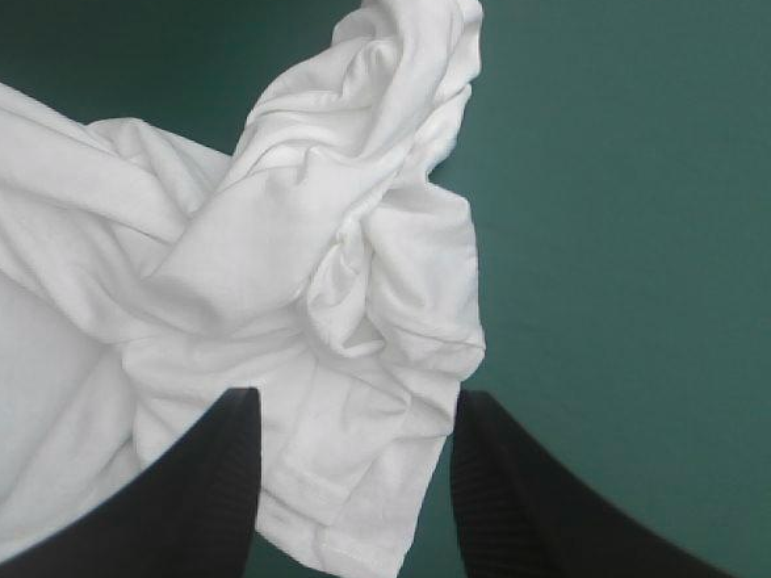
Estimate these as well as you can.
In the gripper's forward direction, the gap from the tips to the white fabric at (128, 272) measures 187 millimeters.
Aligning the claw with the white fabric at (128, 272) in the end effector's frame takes 108 millimeters left and 40 millimeters down.
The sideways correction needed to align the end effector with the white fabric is 108 millimeters left.
